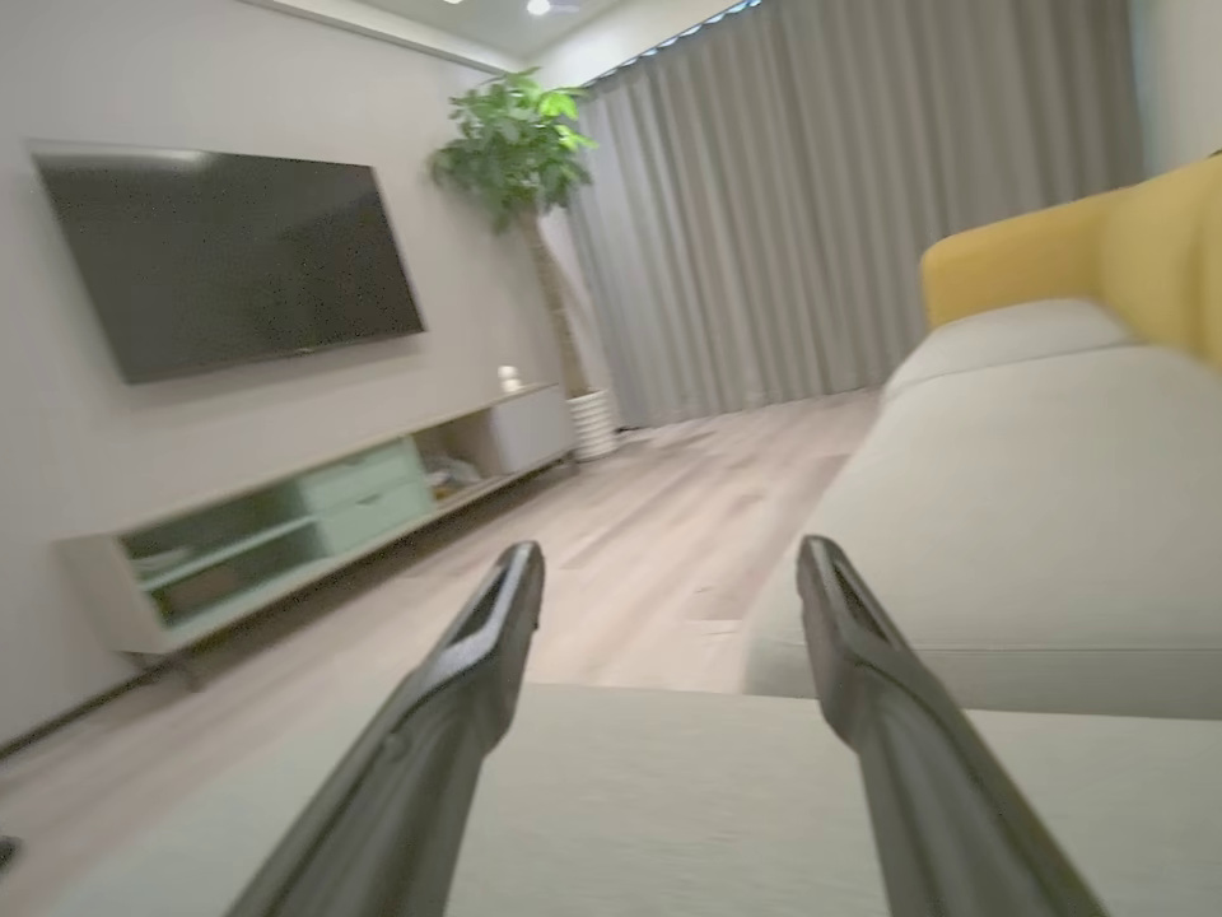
What distance is the potted plant near (514, 140) from the camera at in m? Round it. 2.9
What distance is the wall television near (229, 256) from the camera at in m? Round it. 2.1
What distance is the low media cabinet near (329, 521) from the camera at in m? Round it. 2.1
How wide does the wall television near (229, 256) measure in m? Round it. 0.7
